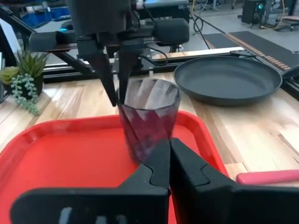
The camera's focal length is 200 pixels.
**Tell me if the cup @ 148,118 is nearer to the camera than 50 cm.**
yes

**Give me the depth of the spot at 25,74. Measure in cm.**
49.7

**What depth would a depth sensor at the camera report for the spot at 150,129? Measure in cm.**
25.6

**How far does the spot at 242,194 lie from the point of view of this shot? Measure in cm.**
3.6

